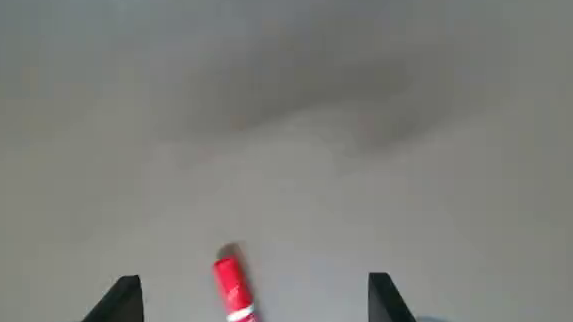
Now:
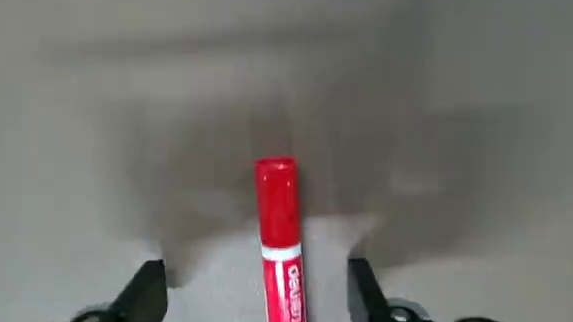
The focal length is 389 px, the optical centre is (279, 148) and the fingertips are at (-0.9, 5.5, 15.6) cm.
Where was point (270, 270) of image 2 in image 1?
out of view
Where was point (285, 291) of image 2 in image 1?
out of view
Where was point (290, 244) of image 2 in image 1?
[244, 307]
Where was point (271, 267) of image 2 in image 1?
out of view
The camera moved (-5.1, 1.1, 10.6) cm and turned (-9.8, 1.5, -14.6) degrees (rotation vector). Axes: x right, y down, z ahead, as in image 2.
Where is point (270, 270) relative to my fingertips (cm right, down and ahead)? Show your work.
Same point in image 1: out of view, so can't triangulate
Estimated depth ≈ 13.9 cm
Right of the camera = (x - centre x) · depth / focal length = (270 - 279) · 13.9 / 389 = -0.3 cm
Down from the camera = (y - centre y) · depth / focal length = (270 - 148) · 13.9 / 389 = 4.4 cm
From the fingertips = (right, down, depth) - fingertips = (-0.3, 4.4, 13.9) - (-0.9, 5.5, 15.6) = (0.6, -1.1, -1.7) cm
Between the fingers? maybe
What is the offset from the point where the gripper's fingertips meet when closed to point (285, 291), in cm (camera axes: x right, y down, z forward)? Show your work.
Same point in image 1: out of view, so can't triangulate
Estimated depth ≈ 14.0 cm
Right of the camera = (x - centre x) · depth / focal length = (285 - 279) · 14.0 / 389 = 0.2 cm
Down from the camera = (y - centre y) · depth / focal length = (291 - 148) · 14.0 / 389 = 5.1 cm
From the fingertips = (right, down, depth) - fingertips = (0.2, 5.1, 14.0) - (-0.9, 5.5, 15.6) = (1.1, -0.4, -1.6) cm
Between the fingers? yes
